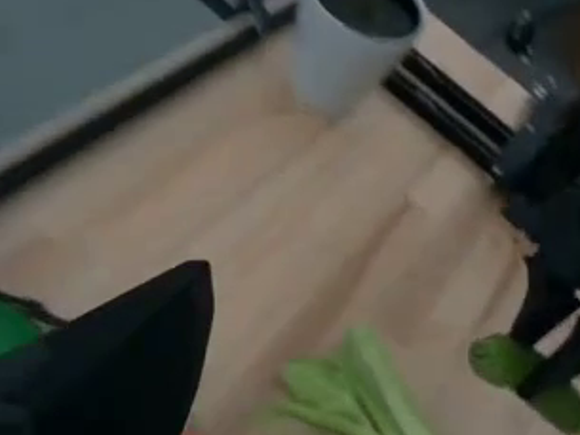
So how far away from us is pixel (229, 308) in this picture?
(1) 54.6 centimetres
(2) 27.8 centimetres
1
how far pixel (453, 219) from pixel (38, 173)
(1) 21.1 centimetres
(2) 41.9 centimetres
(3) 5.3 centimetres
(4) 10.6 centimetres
2
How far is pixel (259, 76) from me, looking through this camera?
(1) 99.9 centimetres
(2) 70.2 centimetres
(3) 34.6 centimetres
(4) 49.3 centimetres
2
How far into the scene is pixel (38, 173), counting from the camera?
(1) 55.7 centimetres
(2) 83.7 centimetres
1
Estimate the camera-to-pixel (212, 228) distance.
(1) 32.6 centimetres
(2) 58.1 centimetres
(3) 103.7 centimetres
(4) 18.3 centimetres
2
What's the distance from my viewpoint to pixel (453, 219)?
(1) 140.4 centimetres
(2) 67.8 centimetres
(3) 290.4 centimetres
2
